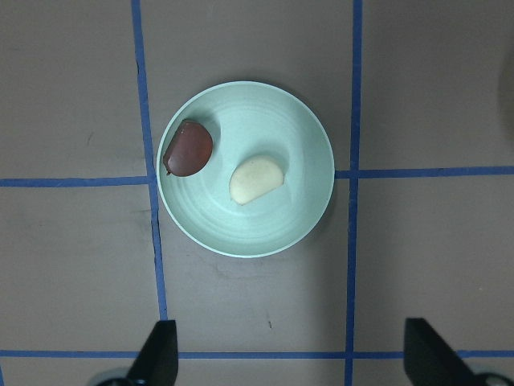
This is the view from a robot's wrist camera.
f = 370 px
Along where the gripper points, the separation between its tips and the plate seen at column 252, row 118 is 27.7 cm.
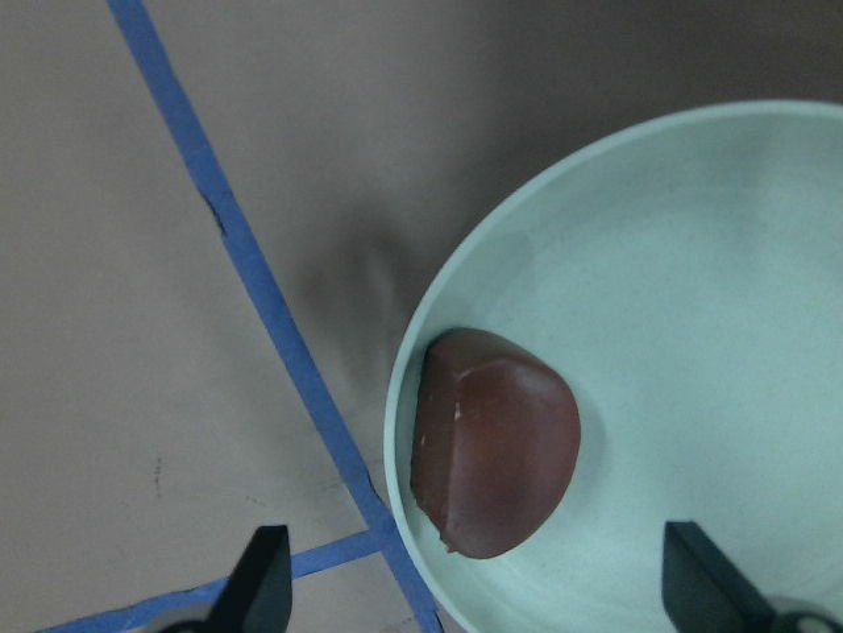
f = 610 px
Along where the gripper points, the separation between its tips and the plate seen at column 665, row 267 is 3.1 cm.
